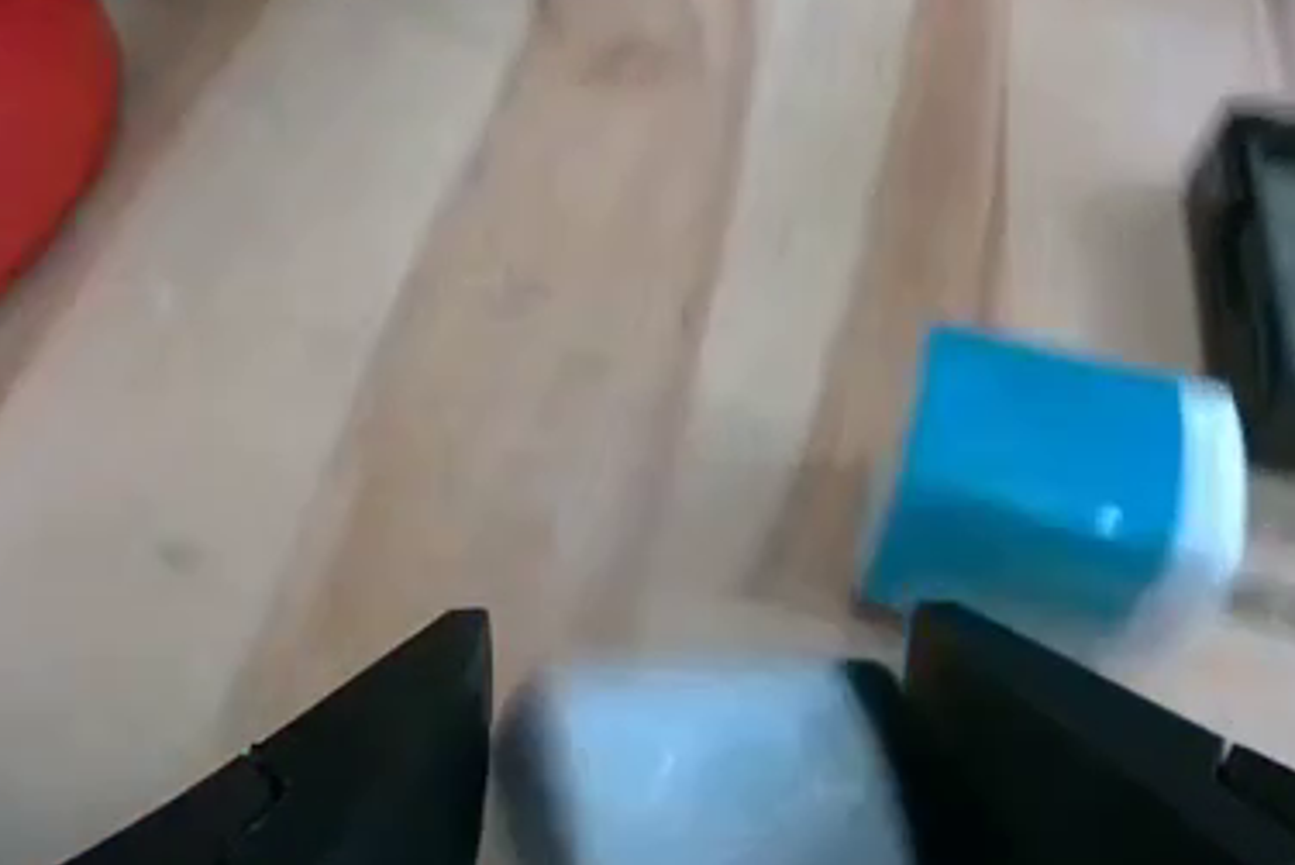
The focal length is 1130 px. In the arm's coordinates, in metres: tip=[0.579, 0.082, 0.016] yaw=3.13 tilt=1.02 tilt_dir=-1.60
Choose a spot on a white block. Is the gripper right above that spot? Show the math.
White block: pixel (714, 849)
Where the gripper would land: (734, 669)
Offset right in the image ≈ -0.005 m
Offset up in the image ≈ -0.021 m
Image right, in the arm's axes = (cos(yaw), sin(yaw)) = (cos(3.13), sin(3.13)) = (-1.000, 0.012)
Image up, in the arm's axes = (-sin(yaw), cos(yaw)) = (-0.012, -1.000)
Move = offset right × image right + offset up × image up = -0.005 × (-1.000, 0.012) + (-0.021) × (-0.012, -1.000) = (0.005, 0.021) m
Goal = tip + move = (0.579, 0.082) + (0.005, 0.021) = (0.584, 0.103) m
Length of the move = √(0.005² + 0.021²) = 0.022 m
Lined up (within 0.02 m)? 0.022 ≥ 0.02, so no
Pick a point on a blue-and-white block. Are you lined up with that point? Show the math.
Blue-and-white block: pixel (1059, 494)
Where the gripper would land: (734, 669)
Offset right in the image ≈ 0.033 m
Offset up in the image ≈ 0.017 m
Image right, in the arm's axes = (cos(yaw), sin(yaw)) = (cos(3.13), sin(3.13)) = (-1.000, 0.012)
Image up, in the arm's axes = (-sin(yaw), cos(yaw)) = (-0.012, -1.000)
Move = offset right × image right + offset up × image up = 0.033 × (-1.000, 0.012) + 0.017 × (-0.012, -1.000) = (-0.033, -0.017) m
Goal = tip + move = (0.579, 0.082) + (-0.033, -0.017) = (0.546, 0.065) m
Length of the move = √((-0.033)² + (-0.017)²) = 0.037 m
Lined up (within 0.02 m)? 0.037 ≥ 0.02, so no
